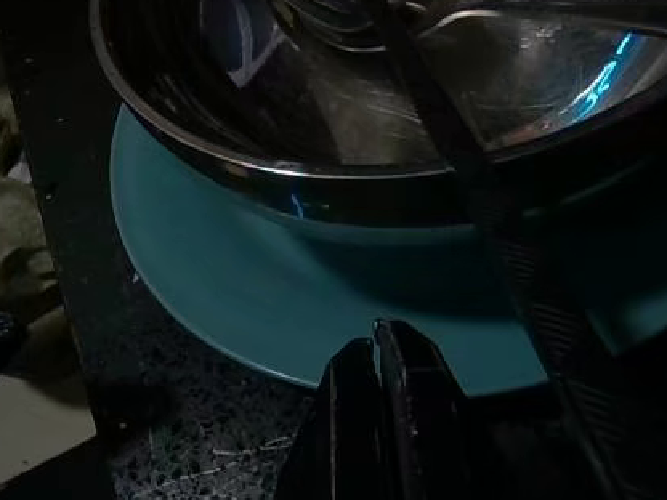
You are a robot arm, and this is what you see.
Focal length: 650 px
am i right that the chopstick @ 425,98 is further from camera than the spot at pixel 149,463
No.
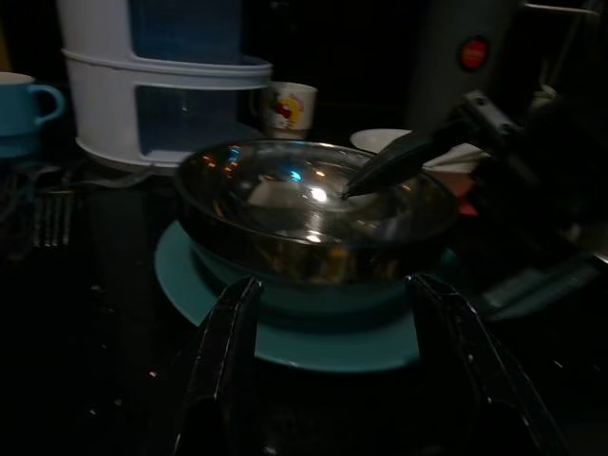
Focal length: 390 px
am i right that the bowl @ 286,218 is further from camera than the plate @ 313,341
Yes.
